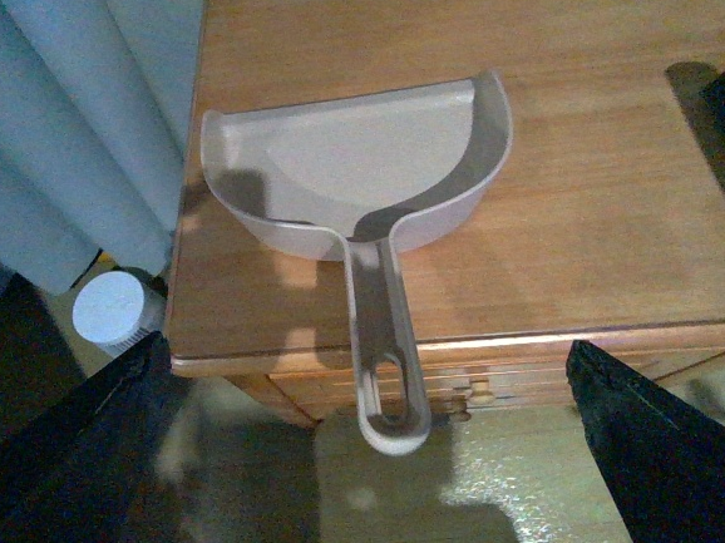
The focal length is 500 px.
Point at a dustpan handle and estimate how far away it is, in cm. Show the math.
Location: (383, 339)
Edges: (353, 351), (415, 344)
Span in pixels = √((415 − 353)² + (351 − 344)²) = 62 px
True span ≈ 3.0 cm
Distance from the camera = focal length × true span ÷ span in pixels = 500 × 3.0 ÷ 62 = 24.2 cm
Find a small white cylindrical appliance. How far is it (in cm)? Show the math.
Location: (116, 310)
Edges: (95, 343), (141, 282)
Span in pixels = √((141 − 95)² + (343 − 282)²) = 76 px
True span ≈ 10.5 cm
Distance from the camera = focal length × true span ÷ span in pixels = 500 × 10.5 ÷ 76 = 69.1 cm
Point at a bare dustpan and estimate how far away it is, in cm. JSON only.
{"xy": [358, 179], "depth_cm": 38.3}
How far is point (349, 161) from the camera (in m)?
0.39
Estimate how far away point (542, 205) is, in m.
0.35
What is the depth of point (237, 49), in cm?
47.1
